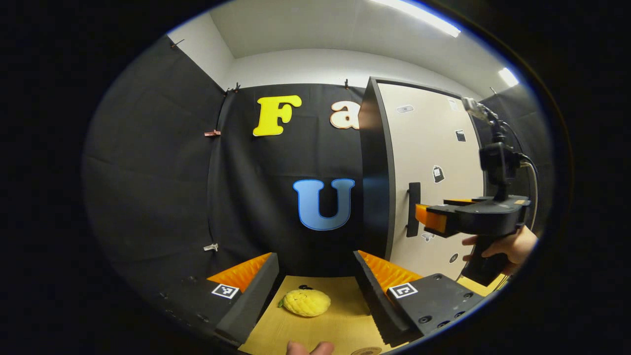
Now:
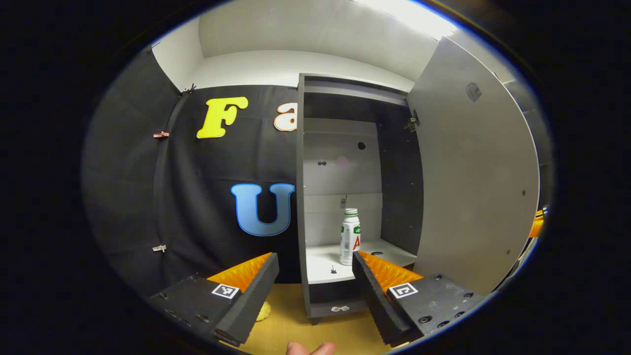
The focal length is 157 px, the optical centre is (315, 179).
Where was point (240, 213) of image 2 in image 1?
[302, 209]
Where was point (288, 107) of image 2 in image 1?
[341, 105]
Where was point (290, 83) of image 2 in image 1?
[337, 81]
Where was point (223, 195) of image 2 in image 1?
[284, 191]
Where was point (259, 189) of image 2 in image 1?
[321, 184]
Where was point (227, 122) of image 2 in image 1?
[284, 120]
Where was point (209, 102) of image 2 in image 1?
[260, 101]
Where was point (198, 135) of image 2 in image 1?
[254, 133]
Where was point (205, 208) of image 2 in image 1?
[265, 204]
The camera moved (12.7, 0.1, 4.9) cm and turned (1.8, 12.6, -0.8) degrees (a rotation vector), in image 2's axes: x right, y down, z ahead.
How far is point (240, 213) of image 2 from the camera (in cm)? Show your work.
Same point in image 1: (302, 209)
Lens distortion: too large to triangulate
Depth ≈ 66.6 cm
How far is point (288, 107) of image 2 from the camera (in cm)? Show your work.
Same point in image 1: (341, 105)
Lens distortion: too large to triangulate
Depth ≈ 80.2 cm
